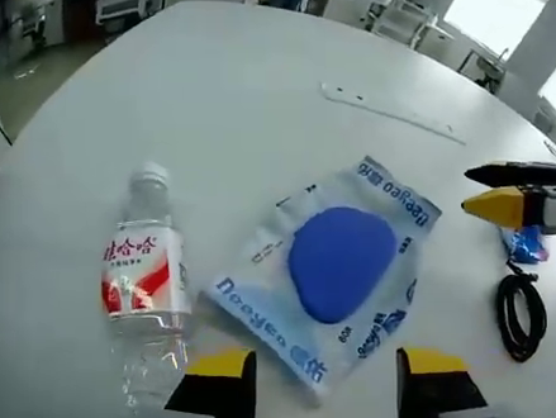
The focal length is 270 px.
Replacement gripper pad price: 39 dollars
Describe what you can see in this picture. A gripper with black and yellow fingertips is over a white table holding a clear plastic bottle, a printed plastic packet with a smooth blue shape on it, a long thin white strip and a coiled black cable.
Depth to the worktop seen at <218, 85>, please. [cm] 33.4cm
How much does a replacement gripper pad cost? A replacement gripper pad costs 39 dollars.
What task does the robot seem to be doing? Picking up items from a table
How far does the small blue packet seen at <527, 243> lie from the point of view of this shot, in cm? 26.3cm
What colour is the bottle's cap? The bottle's cap is white.
